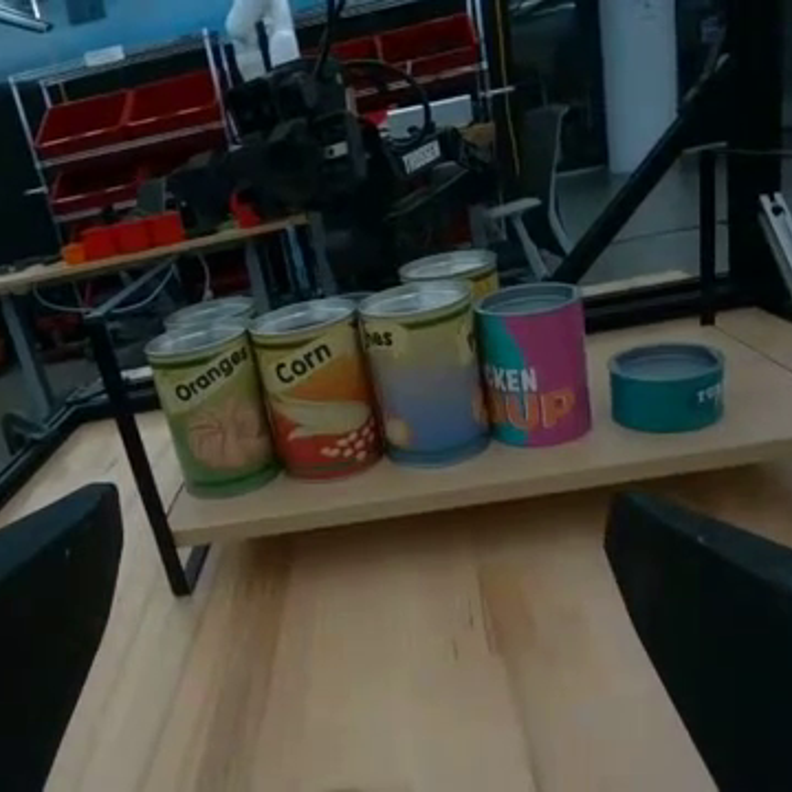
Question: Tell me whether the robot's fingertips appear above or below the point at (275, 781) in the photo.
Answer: The robot's fingertips appear above the point at (275, 781) in the photo.

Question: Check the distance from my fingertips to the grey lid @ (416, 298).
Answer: The fingertips are 337 mm from the grey lid @ (416, 298).

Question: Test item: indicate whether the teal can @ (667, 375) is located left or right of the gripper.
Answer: Right!

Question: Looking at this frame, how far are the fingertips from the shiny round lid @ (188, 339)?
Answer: I'd put it at 357 mm.

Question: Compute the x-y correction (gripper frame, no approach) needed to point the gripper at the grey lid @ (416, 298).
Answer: The in-plane displacement from the gripper axis to the grey lid @ (416, 298) amounts to 49 mm to the right and 32 mm down.

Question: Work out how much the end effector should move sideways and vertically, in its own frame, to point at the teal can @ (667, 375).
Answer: In the gripper's own frame, pointing the fingers straight at the teal can @ (667, 375) calls for a shift of 191 mm to the right and 69 mm down.

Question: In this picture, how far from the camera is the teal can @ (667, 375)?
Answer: Looks like 410 mm.

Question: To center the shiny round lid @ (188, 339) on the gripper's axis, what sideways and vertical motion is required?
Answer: To line the gripper up with the shiny round lid @ (188, 339) in its own frame, it should move 93 mm to the left and 61 mm down.

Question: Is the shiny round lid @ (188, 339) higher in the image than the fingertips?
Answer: Yes.

